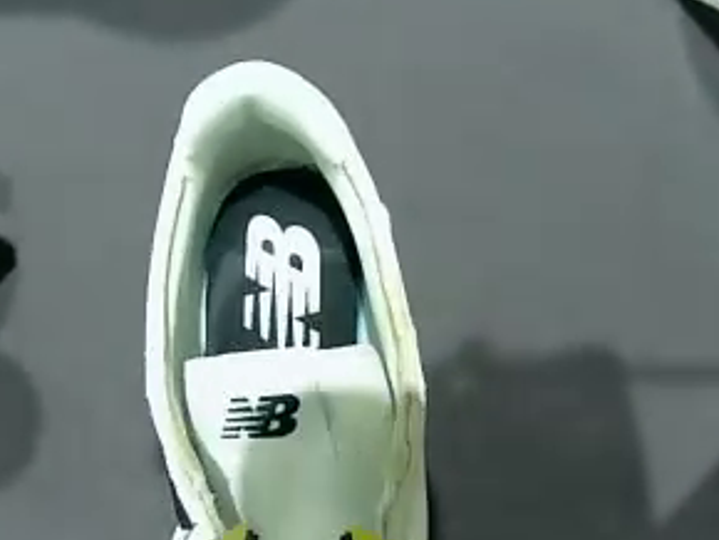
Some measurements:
Prompt: Which one is closer to the lens, the spot at x=316, y=313 or the tongue located at x=288, y=454, in this image?
Response: the tongue located at x=288, y=454

Prompt: Give me the direct distance from the spot at x=586, y=120 to the tongue located at x=288, y=454.
Response: 251 millimetres

Prompt: Is the spot at x=586, y=120 located more distant from the camera compared to the spot at x=283, y=330? True or false?
Response: true

Prompt: So is the spot at x=571, y=409 further from the camera than 200 millimetres, would you say? True or false?
Response: true

Prompt: depth from camera for the spot at x=50, y=345
Response: 229 millimetres

Prompt: how far away is the dark insole located at x=281, y=268 from the spot at x=50, y=345
Response: 132 millimetres

Prompt: depth from camera for the spot at x=626, y=533
Response: 223 millimetres

